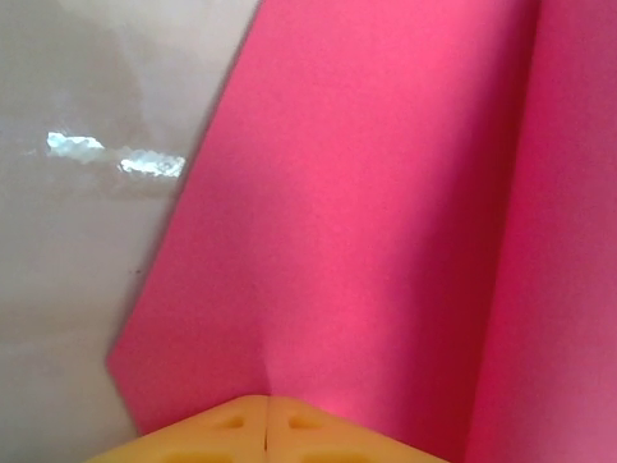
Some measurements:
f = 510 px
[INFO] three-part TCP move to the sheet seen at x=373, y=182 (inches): right by 0.7; up by 1.6; forward by 0.6
